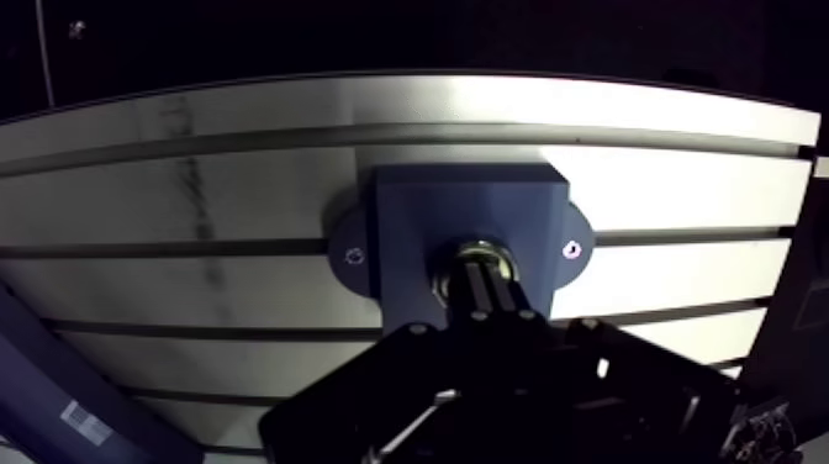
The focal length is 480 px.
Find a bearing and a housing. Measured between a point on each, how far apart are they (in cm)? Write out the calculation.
Bearing: pixel (471, 256), depth ~ 17.7 cm
Housing: pixel (432, 210), depth ~ 17.7 cm
Offset across the image ~ 2.3 cm
Depth offset = 17.7 - 17.7 = 0.0 cm
Straight-line distance = sqrt(offset across the image**2 + depth offset**2) = sqrt(2.3**2 + 0.0**2) = 2.3 cm
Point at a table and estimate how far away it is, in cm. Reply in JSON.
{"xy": [668, 185], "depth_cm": 20.0}
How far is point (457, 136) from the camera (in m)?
0.194
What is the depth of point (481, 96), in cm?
18.2
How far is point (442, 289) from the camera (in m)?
0.183
